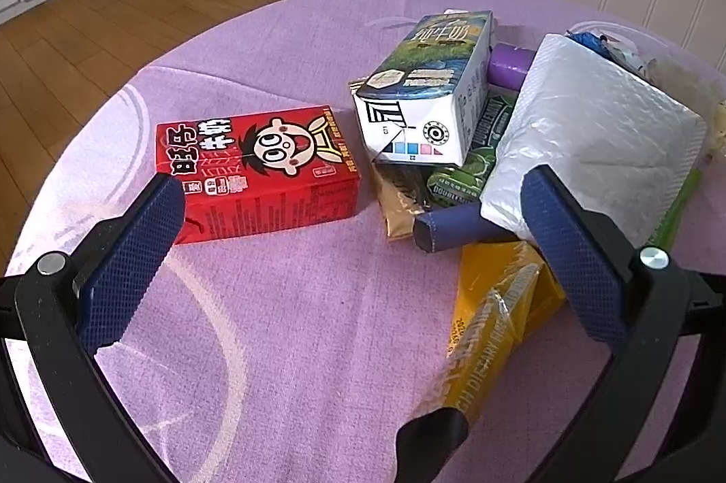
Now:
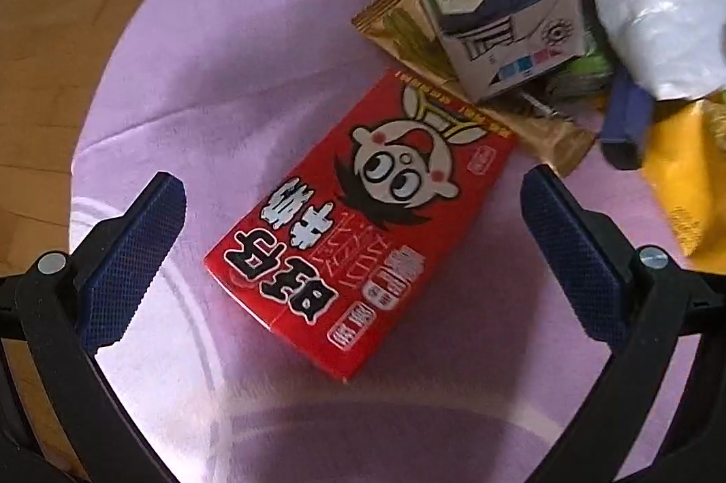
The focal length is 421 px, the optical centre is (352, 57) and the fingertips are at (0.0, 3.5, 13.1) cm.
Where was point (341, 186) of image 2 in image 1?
[245, 136]
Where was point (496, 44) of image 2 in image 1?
[390, 120]
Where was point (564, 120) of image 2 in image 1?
[423, 209]
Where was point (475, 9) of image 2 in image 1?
[380, 87]
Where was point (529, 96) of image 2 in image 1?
[414, 181]
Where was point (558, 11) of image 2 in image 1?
[435, 114]
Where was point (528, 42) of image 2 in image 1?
[415, 132]
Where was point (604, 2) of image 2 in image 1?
[504, 139]
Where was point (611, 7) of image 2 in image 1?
[504, 143]
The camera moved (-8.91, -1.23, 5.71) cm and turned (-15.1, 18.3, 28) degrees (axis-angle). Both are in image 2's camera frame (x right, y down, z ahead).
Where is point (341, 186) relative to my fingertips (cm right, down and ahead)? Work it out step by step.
Match in image 1: (245, 136)
Lens distortion: small
Without the rotation = (245, 136) rotated by (15.1, -18.3, -28) degrees = (125, 110)
Parallax in x = 125 - 341 = -216 px
Pixels from centre = 125 - 352 = -227 px
Depth = (focal length × move right - pixels from centre × move ahead) / parallax = (421 × (-8.91) - (-227) × 5.71) / (-216) = (-3751.11 - (-1296.17)) / (-216) = -2454.94 / (-216) = 11.4 cm
Right of the camera = (x - centre x) × depth / focal length = (341 - 352) × 11.4 / 421 = -0.3 cm
Down from the camera = (y - centre y) × depth / focal length = (186 - 57) × 11.4 / 421 = 3.5 cm
From the fingertips = (right, down, depth) - fingertips = (-0.3, 3.5, 11.4) - (0.0, 3.5, 13.1) = (-0.3, 0.0, -1.7) cm
Is that point where the fingertips would close? yes
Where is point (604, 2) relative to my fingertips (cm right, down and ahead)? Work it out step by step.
Match in image 1: (504, 139)
Lens distortion: too large to triangulate
Depth by eye ≈ 12.4 cm
Right of the camera ≈ 8.6 cm
Down from the camera ≈ -1.9 cm
From the fingertips = (right, down, depth) - fingertips = (8.6, -1.9, 12.4) - (0.0, 3.5, 13.1) = (8.6, -5.4, -0.7) cm
Is that point where the fingertips would close? no
